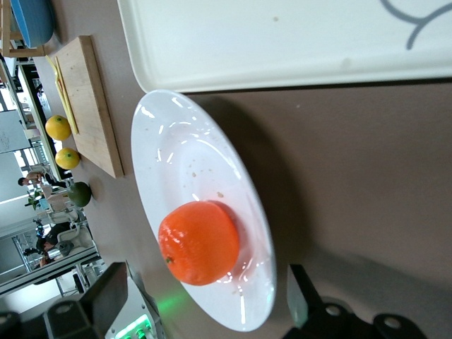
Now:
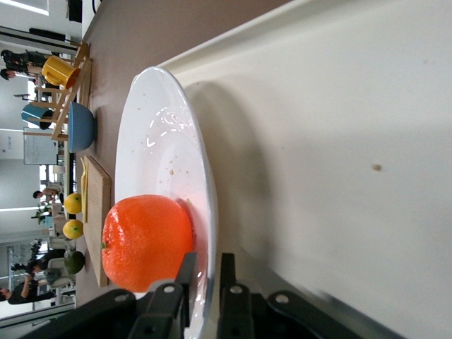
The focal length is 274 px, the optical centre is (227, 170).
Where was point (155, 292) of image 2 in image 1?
on the gripper
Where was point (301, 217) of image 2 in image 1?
out of view
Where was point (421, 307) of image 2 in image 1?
out of view
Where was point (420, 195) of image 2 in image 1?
out of view
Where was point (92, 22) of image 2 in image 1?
out of view
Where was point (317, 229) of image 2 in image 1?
out of view
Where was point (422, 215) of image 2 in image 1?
out of view
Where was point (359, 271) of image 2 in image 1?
out of view
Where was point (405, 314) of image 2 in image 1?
out of view
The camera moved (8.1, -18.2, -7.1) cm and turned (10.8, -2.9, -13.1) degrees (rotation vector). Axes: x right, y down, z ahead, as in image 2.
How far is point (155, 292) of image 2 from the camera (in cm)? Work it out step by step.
Match in image 1: it moves with the camera, so can't triangulate
Depth ~ 11.7 cm
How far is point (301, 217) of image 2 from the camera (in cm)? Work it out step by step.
Match in image 1: out of view, so can't triangulate
Depth ~ 12.6 cm
